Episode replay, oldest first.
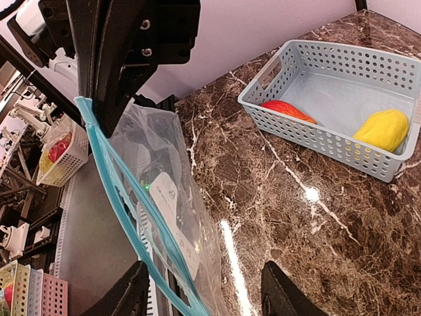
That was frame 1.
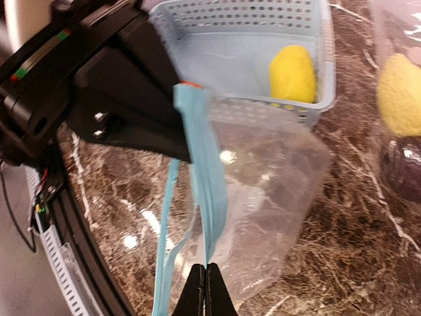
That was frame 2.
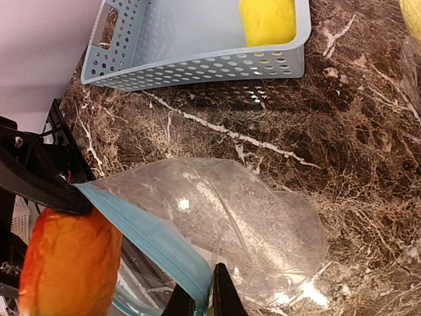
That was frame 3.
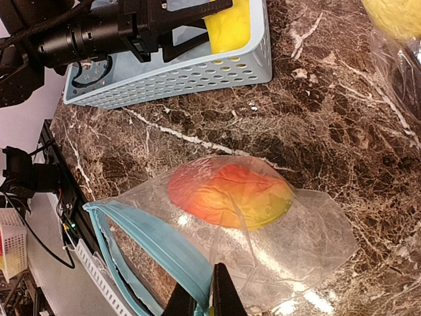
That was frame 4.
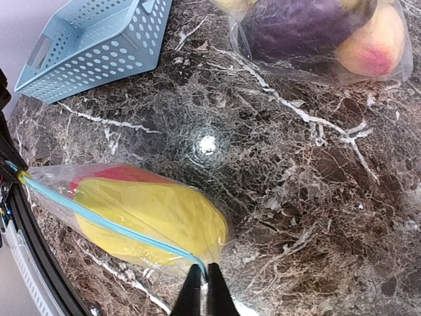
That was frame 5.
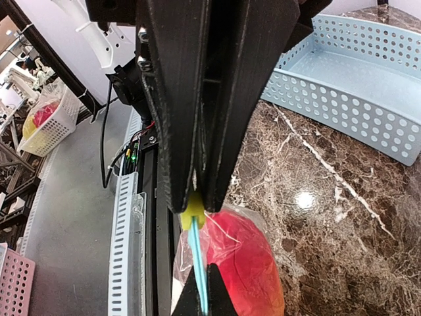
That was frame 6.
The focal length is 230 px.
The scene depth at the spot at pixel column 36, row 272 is thirty-five centimetres.
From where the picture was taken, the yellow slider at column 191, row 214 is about eight centimetres away.
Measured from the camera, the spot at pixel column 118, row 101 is sixty-three centimetres away.
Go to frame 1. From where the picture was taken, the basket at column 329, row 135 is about twenty-seven centimetres away.
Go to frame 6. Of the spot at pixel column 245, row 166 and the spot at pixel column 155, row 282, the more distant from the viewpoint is the spot at pixel column 245, row 166.
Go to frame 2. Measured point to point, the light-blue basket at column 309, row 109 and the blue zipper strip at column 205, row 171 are fifteen centimetres apart.
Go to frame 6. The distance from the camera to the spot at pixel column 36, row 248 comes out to forty centimetres.
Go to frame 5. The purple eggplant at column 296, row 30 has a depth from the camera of twelve centimetres.
